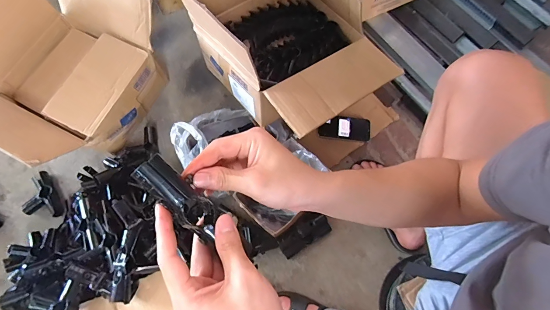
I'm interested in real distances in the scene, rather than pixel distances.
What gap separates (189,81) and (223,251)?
0.787 m

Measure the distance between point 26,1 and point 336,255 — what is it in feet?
3.416

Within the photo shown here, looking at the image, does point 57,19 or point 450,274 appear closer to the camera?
point 450,274

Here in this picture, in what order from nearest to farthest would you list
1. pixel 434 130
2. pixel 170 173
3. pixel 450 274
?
pixel 170 173, pixel 450 274, pixel 434 130

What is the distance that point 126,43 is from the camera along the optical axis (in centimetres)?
83.7

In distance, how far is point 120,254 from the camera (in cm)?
60.6

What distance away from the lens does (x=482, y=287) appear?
1.342 feet

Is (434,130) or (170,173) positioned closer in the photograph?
(170,173)

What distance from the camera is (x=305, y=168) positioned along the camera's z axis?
1.048ft

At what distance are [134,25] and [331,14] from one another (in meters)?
0.515

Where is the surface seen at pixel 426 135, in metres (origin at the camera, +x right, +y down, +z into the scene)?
(0.277, -0.035, 0.569)

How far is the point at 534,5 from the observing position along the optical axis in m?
0.925

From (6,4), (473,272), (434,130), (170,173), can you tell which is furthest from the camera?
(6,4)

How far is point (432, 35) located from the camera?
3.045 feet

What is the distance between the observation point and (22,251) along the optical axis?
2.295 ft

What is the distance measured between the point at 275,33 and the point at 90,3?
0.485 meters

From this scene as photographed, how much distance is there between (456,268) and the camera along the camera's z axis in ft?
1.650

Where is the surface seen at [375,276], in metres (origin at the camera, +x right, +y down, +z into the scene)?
(0.244, 0.294, 0.753)

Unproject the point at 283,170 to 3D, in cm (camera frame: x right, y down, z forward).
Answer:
(0.8, 1.5, 30.3)

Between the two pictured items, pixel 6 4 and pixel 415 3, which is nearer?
pixel 6 4

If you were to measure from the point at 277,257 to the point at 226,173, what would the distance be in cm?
51.4

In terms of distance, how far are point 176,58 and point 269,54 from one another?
36.1cm

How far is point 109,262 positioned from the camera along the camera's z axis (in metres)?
0.619
